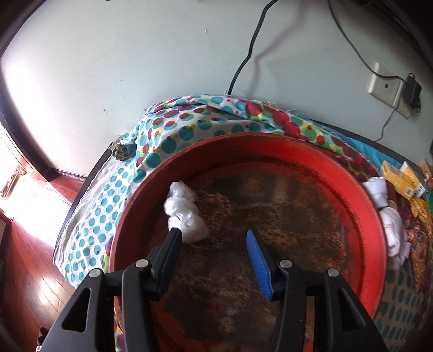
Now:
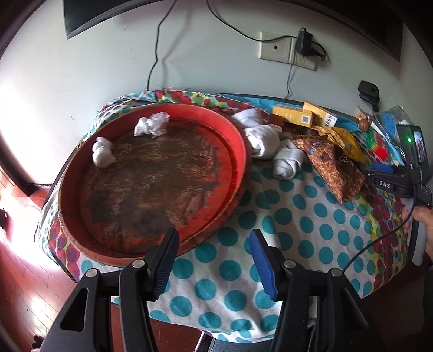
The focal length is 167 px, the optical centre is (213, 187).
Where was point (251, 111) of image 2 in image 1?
[382, 184]
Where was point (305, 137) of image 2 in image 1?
[414, 228]
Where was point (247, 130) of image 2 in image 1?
[382, 215]
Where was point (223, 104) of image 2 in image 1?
[339, 149]
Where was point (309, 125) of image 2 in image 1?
[409, 198]
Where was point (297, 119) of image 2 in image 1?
[403, 190]
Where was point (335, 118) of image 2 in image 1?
[423, 189]
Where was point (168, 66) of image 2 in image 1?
[262, 68]
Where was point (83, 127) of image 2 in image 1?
[121, 124]
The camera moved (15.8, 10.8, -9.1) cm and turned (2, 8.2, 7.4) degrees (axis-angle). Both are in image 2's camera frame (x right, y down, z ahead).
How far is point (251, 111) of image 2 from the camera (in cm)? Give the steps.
Match in image 1: (382, 184)
Lens distortion: too large to triangulate
Depth by eye: about 27.6 cm
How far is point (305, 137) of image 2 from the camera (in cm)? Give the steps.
Match in image 1: (414, 228)
Lens distortion: too large to triangulate
Depth by eye: about 23.8 cm
